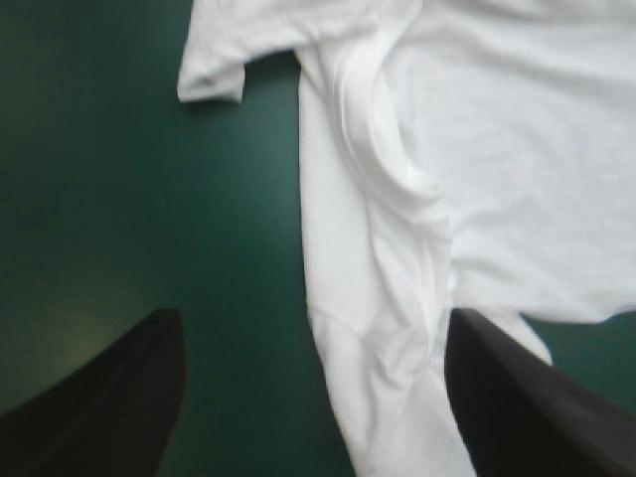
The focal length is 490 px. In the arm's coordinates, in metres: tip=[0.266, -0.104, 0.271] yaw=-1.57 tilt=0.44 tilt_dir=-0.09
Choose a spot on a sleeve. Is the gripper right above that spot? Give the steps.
Sleeve: pixel (233, 32)
Going straight down, the gripper lands at: (305, 286)
Error right in the image ≈ -0.041 m
Error up in the image ≈ 0.165 m
Image right, in the arm's axes = (cos(yaw), sin(yaw)) = (cos(-1.57), sin(-1.57)) = (0.001, -1.000)
Image up, in the arm's axes = (-sin(yaw), cos(yaw)) = (1.000, 0.001)
Move = error right · image right + error up · image up = -0.041 · (0.001, -1.000) + 0.165 · (1.000, 0.001) = (0.165, 0.041) m
New position = tip + move = (0.266, -0.104) + (0.165, 0.041) = (0.431, -0.063) m
Length of the move = √(0.165² + 0.041²) = 0.170 m
Lined up (within 0.02 m)? 0.170 ≥ 0.02, so no
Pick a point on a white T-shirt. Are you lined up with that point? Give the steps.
White T-shirt: pixel (469, 124)
Going straight down, the gripper lands at: (305, 286)
Error right in the image ≈ 0.110 m
Error up in the image ≈ 0.101 m
Image right, in the arm's axes = (cos(yaw), sin(yaw)) = (cos(-1.57), sin(-1.57)) = (0.001, -1.000)
Image up, in the arm's axes = (-sin(yaw), cos(yaw)) = (1.000, 0.001)
Move = error right · image right + error up · image up = 0.110 · (0.001, -1.000) + 0.101 · (1.000, 0.001) = (0.101, -0.110) m
New position = tip + move = (0.266, -0.104) + (0.101, -0.110) = (0.367, -0.214) m
Length of the move = √(0.101² + (-0.110)²) = 0.149 m
Lined up (within 0.02 m)? 0.149 ≥ 0.02, so no
